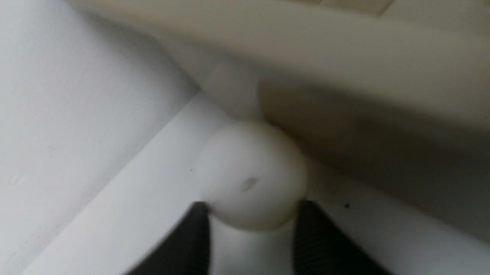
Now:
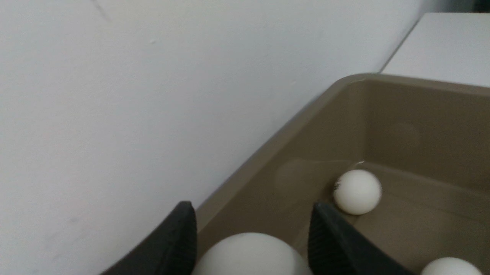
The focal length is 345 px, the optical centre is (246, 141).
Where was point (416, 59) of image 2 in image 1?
out of view
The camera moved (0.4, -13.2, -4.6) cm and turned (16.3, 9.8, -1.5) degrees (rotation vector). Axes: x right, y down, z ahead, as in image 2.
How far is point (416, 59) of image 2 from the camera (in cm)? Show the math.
In image 1: out of view, so can't triangulate
Depth by eye ≈ 58.7 cm
